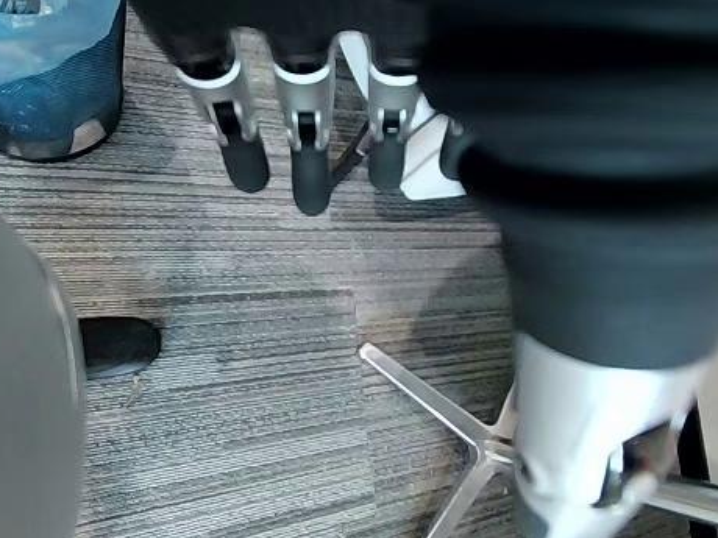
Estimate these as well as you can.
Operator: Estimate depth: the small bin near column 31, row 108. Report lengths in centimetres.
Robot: It's about 43.5 centimetres away.
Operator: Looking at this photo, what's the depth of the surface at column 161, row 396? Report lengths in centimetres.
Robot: I'd say 54.7 centimetres.
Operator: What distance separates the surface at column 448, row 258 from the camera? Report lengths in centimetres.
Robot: Roughly 74.6 centimetres from the viewpoint.
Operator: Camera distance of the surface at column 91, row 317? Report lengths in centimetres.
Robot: I'd say 52.5 centimetres.
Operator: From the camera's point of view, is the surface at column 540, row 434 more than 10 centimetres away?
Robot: No
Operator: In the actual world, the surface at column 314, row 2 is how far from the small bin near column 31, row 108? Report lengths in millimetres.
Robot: Around 480 millimetres.
